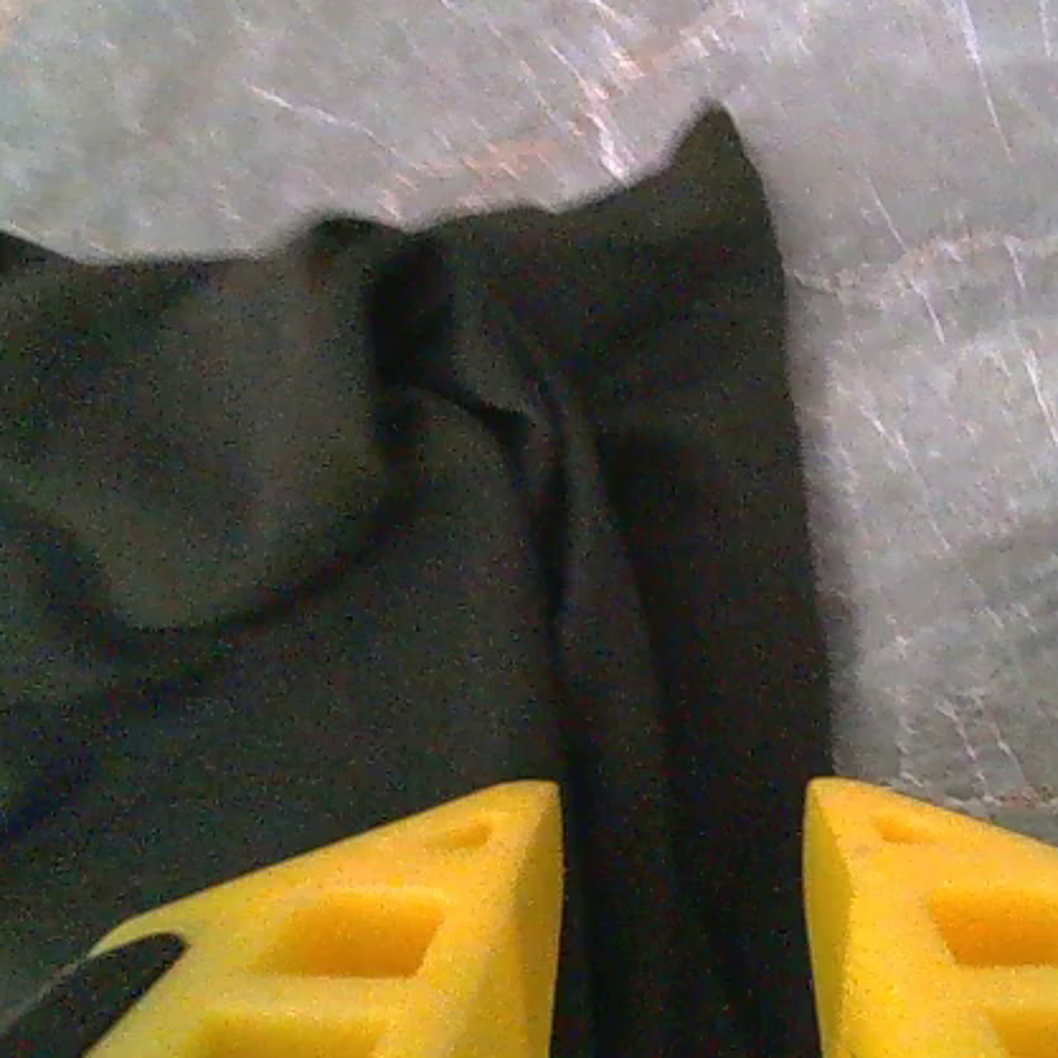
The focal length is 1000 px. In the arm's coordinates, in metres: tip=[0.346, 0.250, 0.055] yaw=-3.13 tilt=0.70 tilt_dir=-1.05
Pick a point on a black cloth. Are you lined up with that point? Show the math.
Black cloth: pixel (290, 549)
Where the gripper would land if lowered straight down: (790, 768)
Offset right in the image ≈ -0.066 m
Offset up in the image ≈ 0.028 m
Image right, in the arm's axes = (cos(yaw), sin(yaw)) = (cos(-3.13), sin(-3.13)) = (-1.000, -0.012)
Image up, in the arm's axes = (-sin(yaw), cos(yaw)) = (0.012, -1.000)
Move = offset right * image right + offset up * image up = -0.066 * (-1.000, -0.012) + 0.028 * (0.012, -1.000) = (0.066, -0.027) m
New position = tip + move = (0.346, 0.250) + (0.066, -0.027) = (0.412, 0.223) m
Length of the move = sqrt(0.066^2 + (-0.027)^2) = 0.071 m
Lined up (within 0.02 m)? 0.071 >= 0.02, so no
